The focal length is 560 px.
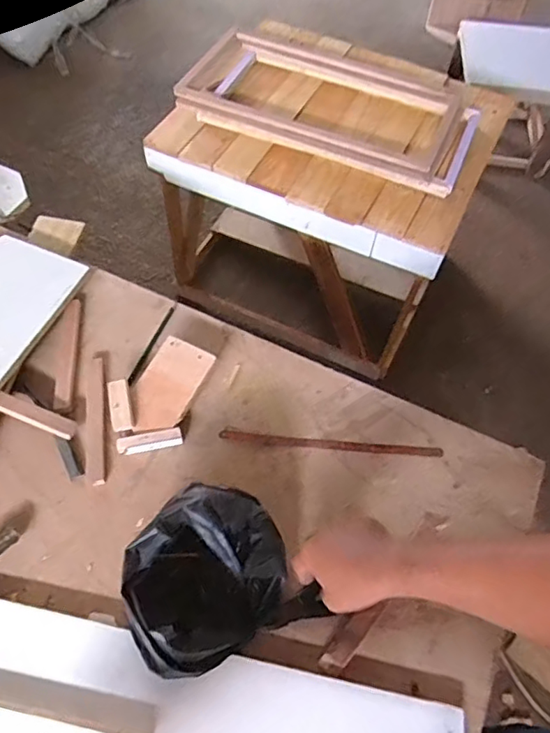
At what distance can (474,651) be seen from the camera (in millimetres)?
651

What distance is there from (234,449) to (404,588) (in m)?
0.327

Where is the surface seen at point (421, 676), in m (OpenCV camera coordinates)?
(0.168, 0.354, 0.641)

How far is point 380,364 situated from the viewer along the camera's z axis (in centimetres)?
174.1

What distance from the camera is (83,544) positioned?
2.309 ft

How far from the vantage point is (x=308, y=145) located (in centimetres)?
134.9

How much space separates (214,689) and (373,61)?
160.1 cm

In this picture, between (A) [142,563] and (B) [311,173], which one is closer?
(A) [142,563]

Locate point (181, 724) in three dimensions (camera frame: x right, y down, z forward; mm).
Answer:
(-97, 372, 583)

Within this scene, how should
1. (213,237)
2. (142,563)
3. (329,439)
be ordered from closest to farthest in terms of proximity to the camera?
1. (142,563)
2. (329,439)
3. (213,237)

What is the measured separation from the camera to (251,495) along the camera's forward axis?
2.348 ft

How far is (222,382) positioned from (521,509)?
0.452m

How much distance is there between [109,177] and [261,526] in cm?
187.0

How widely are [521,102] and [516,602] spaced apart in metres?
2.217

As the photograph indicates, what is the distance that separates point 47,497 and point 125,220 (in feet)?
5.223

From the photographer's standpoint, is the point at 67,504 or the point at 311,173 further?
the point at 311,173

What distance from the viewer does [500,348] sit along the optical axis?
74.77 inches

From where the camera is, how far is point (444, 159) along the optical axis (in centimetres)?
134.5

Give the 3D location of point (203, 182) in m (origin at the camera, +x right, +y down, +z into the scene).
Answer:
(-0.176, -0.454, 1.384)

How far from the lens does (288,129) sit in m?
1.354

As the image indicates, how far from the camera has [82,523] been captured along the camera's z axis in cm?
71.8

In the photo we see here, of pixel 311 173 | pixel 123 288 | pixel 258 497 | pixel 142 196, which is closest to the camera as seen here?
pixel 258 497
